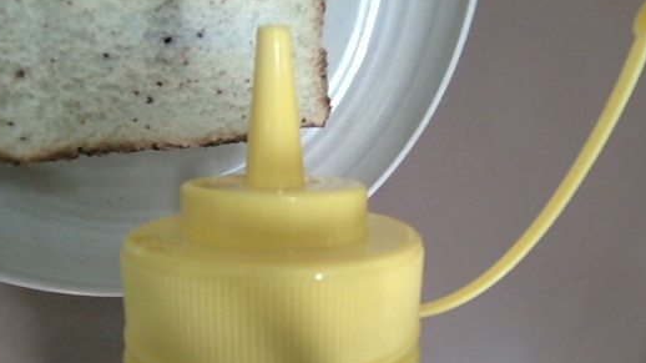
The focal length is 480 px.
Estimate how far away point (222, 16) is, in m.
0.140
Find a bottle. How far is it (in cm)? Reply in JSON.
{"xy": [276, 359], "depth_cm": 7.5}
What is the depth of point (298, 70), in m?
0.158
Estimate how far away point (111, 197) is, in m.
0.163
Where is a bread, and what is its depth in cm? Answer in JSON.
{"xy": [134, 48], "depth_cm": 13.6}
